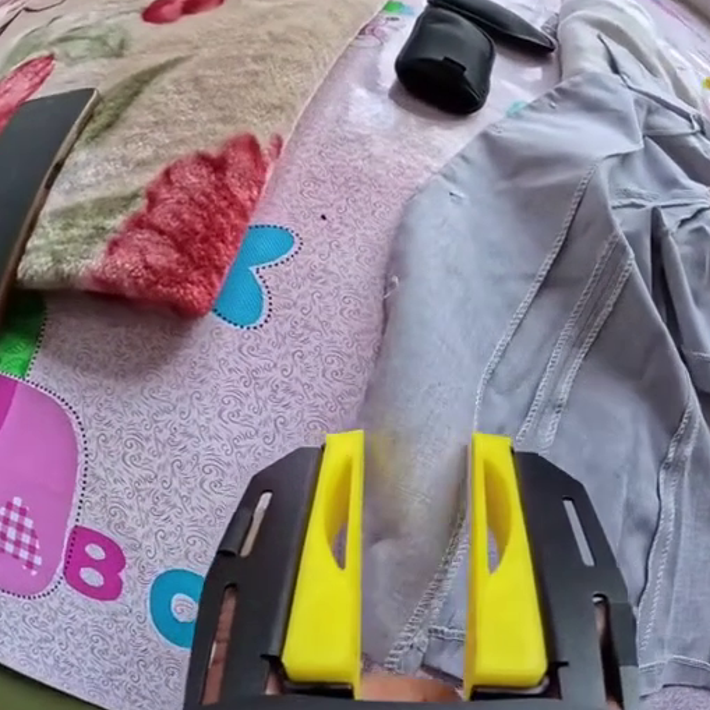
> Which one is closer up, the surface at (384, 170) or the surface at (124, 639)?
The surface at (124, 639)
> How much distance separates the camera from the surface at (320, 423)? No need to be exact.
Approximately 8 inches
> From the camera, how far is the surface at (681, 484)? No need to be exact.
Approximately 8 inches
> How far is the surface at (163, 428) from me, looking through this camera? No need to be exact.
Approximately 8 inches
